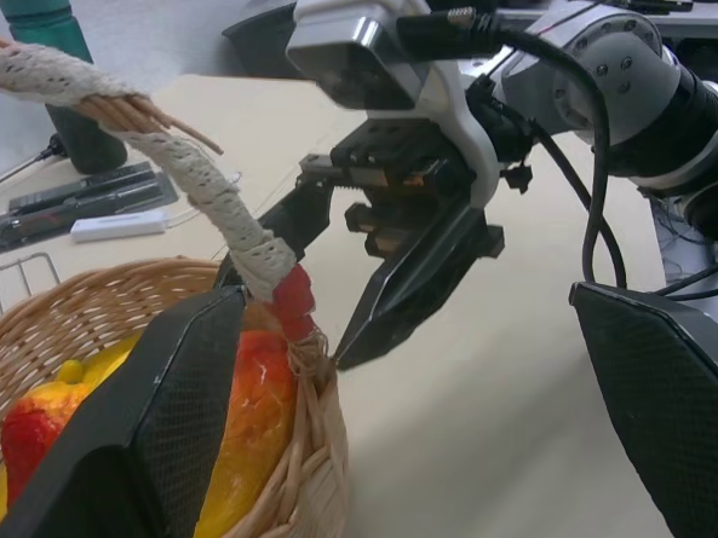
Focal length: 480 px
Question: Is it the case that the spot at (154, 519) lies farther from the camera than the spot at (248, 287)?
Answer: No.

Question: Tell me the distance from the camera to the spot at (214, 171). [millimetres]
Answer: 132

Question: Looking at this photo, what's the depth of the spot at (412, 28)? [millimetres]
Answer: 139

